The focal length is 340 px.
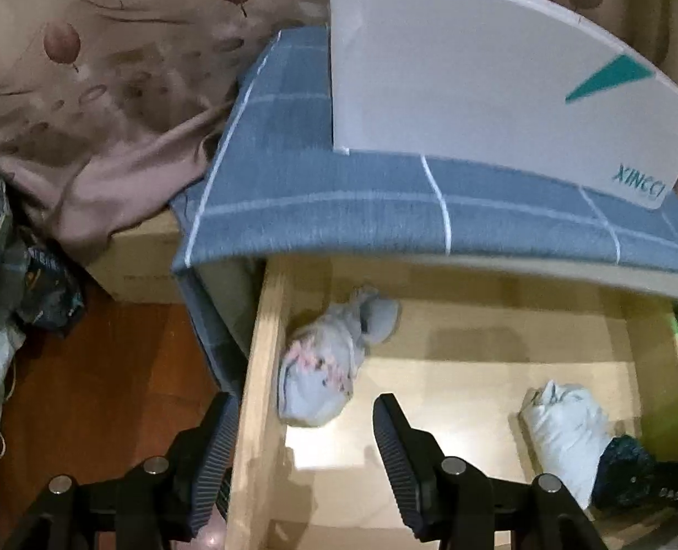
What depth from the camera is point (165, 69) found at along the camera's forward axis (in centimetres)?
36.6

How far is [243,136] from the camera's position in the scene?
20.3 centimetres

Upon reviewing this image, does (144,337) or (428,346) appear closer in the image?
(428,346)

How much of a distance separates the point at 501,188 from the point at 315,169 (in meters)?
0.107

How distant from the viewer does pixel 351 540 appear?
0.186 metres

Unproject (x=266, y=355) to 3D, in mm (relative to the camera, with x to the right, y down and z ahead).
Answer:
(-42, 47, 191)

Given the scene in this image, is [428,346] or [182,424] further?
[182,424]

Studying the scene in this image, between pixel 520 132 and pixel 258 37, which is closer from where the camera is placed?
pixel 520 132

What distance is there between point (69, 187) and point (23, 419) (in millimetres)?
530

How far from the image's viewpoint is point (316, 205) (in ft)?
0.524

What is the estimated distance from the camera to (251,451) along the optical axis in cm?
15.9

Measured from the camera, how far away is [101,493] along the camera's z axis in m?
0.056

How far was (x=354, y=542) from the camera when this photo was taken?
0.185 m

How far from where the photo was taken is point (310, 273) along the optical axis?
0.985 feet

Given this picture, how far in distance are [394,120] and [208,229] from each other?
0.116m

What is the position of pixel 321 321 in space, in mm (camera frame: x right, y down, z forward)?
(-12, 31, 227)

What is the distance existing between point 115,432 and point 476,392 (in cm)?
60.1

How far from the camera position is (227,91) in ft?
1.433

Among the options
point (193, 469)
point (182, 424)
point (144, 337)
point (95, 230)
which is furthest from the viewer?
point (144, 337)

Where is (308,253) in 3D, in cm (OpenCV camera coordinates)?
(-1.4, -1.0, 15.2)

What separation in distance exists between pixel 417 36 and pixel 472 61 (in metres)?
0.031

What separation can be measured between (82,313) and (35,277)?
0.174 meters

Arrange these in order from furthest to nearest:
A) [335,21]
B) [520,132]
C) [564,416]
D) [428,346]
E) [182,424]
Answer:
[182,424]
[428,346]
[564,416]
[520,132]
[335,21]
